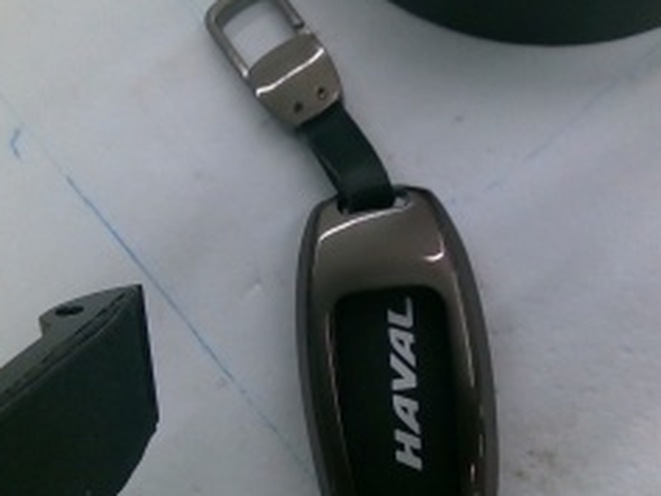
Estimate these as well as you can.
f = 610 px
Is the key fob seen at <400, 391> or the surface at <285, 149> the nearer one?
key fob seen at <400, 391>

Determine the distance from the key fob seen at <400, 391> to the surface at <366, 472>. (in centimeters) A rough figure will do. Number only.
2

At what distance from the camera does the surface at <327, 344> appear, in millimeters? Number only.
130

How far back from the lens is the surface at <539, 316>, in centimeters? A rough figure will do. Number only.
14

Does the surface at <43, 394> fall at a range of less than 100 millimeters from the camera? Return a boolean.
True

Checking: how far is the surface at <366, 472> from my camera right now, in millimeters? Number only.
127

